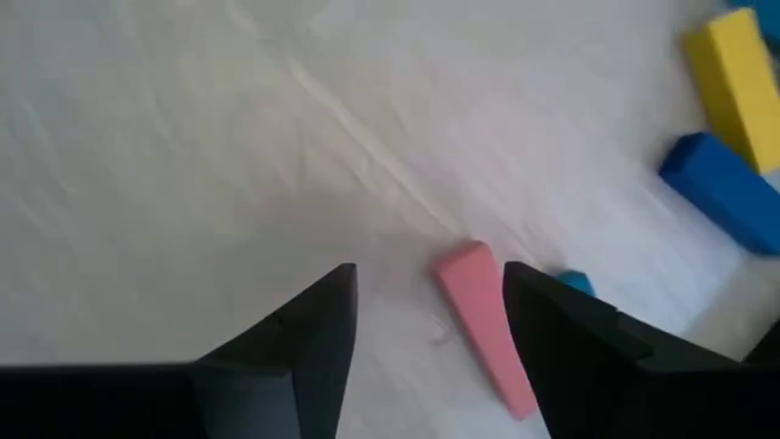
hand lateral shift for the yellow bar seen at [731, 71]: Right 15.0 cm.
Fingers up or down in cam image for the pink bar seen at [486, 326]: Down.
gripper line-up move for the blue bar seen at [725, 192]: Right 14.9 cm and up 0.3 cm.
the pink bar seen at [486, 326] side-to-side offset relative to the gripper: Right 3.0 cm.
EE-frame vertical error the yellow bar seen at [731, 71]: Up 5.6 cm.
remaining stroke from the gripper tips to the pink bar seen at [486, 326]: 4.5 cm.
